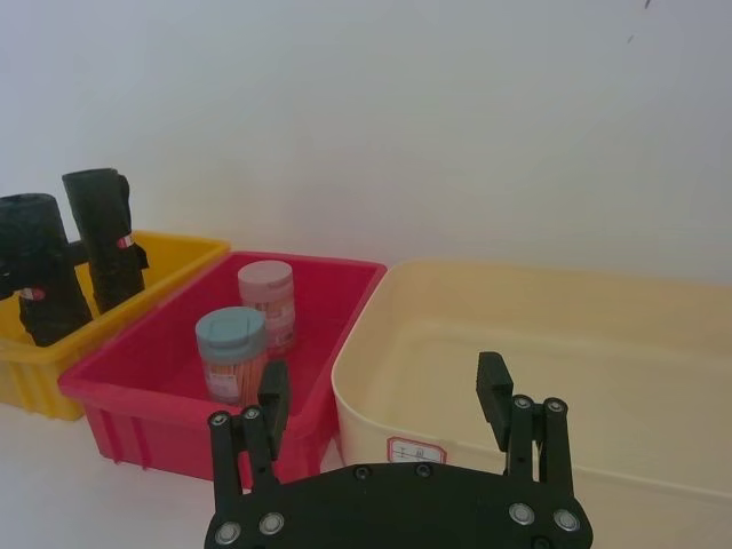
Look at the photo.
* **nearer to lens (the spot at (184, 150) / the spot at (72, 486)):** spot at (72, 486)
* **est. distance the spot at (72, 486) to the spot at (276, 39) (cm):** 43.2
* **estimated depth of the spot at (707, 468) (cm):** 31.4
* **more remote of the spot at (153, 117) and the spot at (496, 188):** spot at (153, 117)
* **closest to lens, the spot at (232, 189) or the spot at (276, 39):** spot at (276, 39)
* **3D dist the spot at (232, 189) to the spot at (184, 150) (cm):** 7.7
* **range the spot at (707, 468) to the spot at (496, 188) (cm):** 28.1
